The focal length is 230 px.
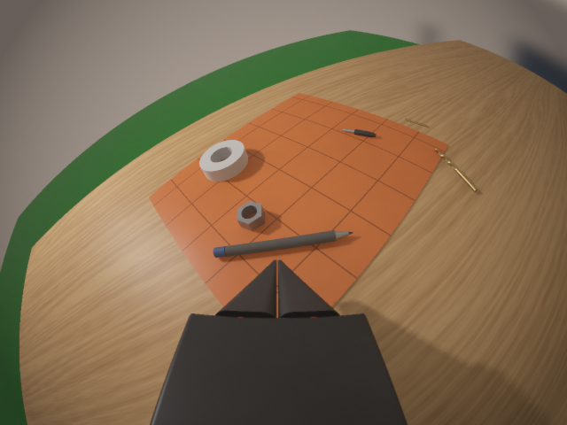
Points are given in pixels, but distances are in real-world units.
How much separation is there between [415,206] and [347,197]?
0.237ft

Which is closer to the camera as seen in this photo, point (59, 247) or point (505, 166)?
point (505, 166)

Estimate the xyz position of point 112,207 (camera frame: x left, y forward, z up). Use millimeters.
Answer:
(289, 326, 8)

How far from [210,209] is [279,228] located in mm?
92

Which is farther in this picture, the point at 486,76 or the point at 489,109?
the point at 486,76

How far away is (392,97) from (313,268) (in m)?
0.34

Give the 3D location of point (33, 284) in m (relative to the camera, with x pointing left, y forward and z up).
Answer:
(0.505, 0.262, -0.146)

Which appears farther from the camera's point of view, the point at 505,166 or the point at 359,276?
the point at 505,166

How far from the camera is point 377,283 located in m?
0.18

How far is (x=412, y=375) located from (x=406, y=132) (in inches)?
11.56

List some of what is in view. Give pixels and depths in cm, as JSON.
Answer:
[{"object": "nut", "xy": [249, 211], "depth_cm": 24.6}, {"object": "pen", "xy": [279, 243], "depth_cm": 21.0}, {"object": "plug", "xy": [361, 133], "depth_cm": 29.1}]

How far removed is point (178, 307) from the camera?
20.0cm

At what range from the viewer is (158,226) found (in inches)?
10.75

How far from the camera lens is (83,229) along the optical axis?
31.3cm

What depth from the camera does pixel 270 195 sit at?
262 mm

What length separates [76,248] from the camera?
289mm

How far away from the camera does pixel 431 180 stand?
9.07 inches

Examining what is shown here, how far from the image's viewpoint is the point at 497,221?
178 mm
